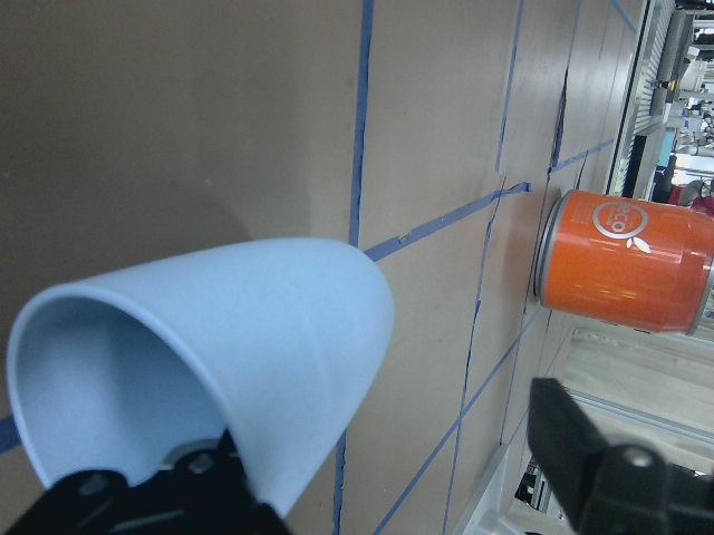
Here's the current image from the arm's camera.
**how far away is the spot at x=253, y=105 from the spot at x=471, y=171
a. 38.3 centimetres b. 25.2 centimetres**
b

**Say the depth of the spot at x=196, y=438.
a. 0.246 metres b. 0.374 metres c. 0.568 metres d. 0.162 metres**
d

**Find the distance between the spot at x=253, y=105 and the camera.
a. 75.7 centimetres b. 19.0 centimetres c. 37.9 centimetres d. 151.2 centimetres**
b

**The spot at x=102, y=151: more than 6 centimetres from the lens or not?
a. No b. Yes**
b

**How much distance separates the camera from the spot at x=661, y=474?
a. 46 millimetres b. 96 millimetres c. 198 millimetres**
b

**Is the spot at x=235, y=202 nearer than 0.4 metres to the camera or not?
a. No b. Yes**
b

